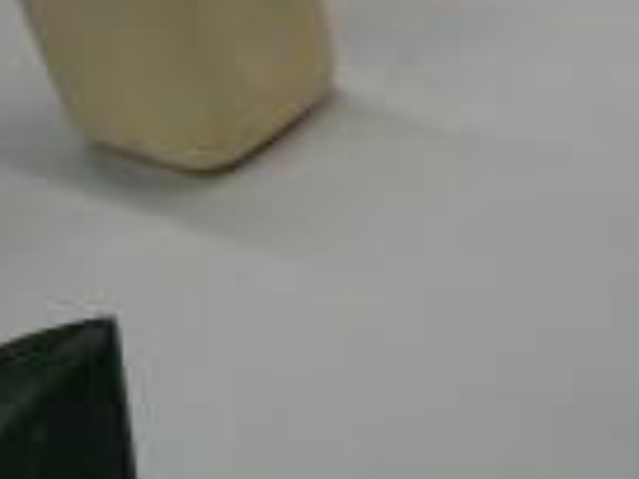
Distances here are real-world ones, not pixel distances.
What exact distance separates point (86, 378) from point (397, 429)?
17.5 centimetres

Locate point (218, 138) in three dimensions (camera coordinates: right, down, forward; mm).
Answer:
(-32, -34, 361)

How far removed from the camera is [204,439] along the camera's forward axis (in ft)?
0.882

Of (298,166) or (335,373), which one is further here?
(298,166)

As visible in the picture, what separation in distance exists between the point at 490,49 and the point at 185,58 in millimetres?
135

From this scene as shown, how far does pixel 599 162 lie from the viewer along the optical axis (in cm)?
33.6

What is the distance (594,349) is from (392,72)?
18.1cm

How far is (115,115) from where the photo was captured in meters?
0.371

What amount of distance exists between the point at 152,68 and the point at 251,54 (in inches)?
1.30

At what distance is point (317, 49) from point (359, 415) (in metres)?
0.162

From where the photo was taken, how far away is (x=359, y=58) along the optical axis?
42.7 centimetres

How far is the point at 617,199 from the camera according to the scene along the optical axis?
317mm

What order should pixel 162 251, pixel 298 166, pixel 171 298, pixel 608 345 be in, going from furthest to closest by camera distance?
pixel 298 166
pixel 162 251
pixel 171 298
pixel 608 345

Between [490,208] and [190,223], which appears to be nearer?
[490,208]

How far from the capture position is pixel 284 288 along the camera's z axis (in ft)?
1.027

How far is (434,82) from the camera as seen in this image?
40.2 centimetres

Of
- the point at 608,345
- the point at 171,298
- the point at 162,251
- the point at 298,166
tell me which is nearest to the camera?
the point at 608,345

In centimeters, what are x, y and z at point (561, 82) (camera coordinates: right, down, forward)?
(9.3, -6.0, 38.5)

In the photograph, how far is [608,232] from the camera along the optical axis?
0.996ft

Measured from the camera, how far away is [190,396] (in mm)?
282

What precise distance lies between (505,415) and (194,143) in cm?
15.7

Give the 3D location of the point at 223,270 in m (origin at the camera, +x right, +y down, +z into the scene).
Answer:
(-0.028, 0.010, 0.326)

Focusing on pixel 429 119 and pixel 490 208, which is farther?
pixel 429 119
